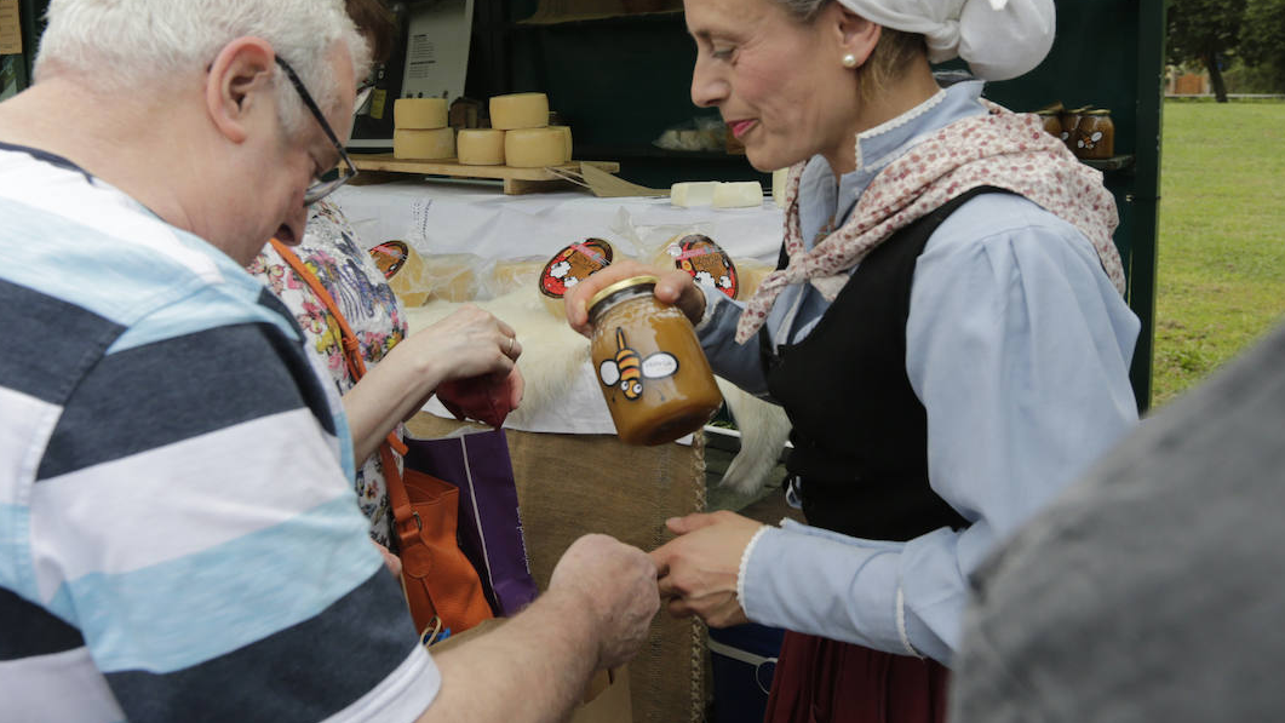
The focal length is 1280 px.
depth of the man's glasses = 81 cm
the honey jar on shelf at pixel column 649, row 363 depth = 88 cm
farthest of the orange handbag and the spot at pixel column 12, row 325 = the orange handbag
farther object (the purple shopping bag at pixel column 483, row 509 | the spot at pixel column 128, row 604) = the purple shopping bag at pixel column 483, row 509
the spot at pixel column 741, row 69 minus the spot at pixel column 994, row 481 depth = 14 cm
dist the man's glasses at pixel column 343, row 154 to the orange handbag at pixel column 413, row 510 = 33 cm
